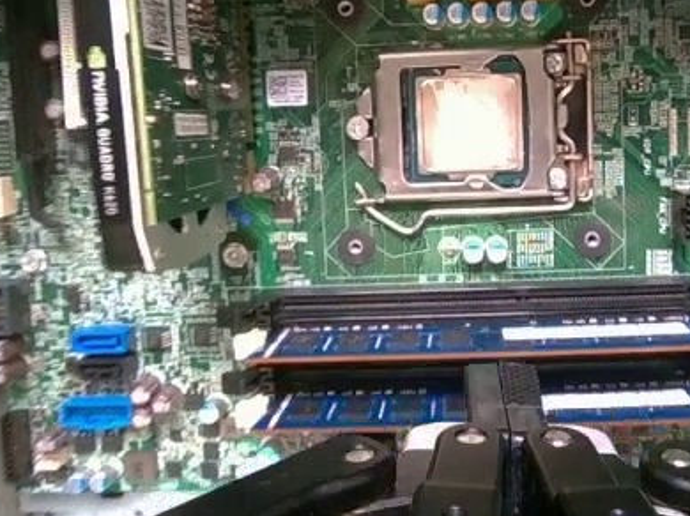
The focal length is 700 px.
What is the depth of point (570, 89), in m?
0.216
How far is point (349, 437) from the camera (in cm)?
11.5
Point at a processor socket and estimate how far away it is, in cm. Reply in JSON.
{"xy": [485, 128], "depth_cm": 21.5}
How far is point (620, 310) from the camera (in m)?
0.217
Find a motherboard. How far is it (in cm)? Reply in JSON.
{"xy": [367, 18], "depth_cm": 21.8}
